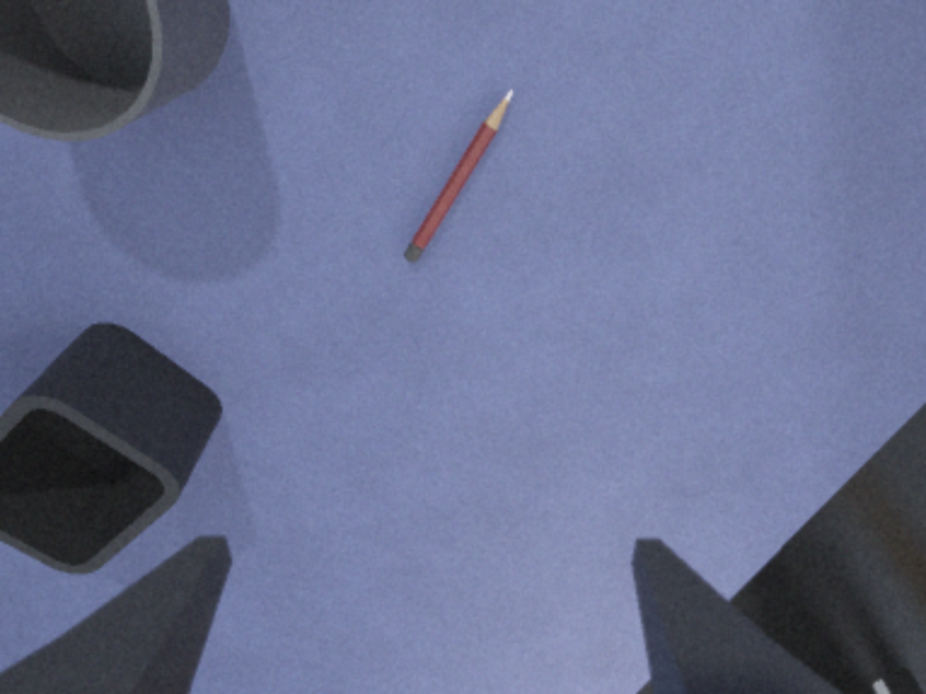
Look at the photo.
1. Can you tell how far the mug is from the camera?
Approx. 28.4 centimeters
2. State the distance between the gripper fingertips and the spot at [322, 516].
Approx. 34.4 centimeters
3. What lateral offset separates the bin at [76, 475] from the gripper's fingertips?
Left by 23.8 centimeters
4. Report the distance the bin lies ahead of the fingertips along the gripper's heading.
Approx. 21.9 centimeters
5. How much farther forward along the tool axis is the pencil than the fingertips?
Approx. 23.5 centimeters
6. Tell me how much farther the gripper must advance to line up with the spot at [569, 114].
Approx. 24.5 centimeters
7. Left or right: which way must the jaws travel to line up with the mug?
Left
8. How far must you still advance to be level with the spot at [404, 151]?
Approx. 24.2 centimeters
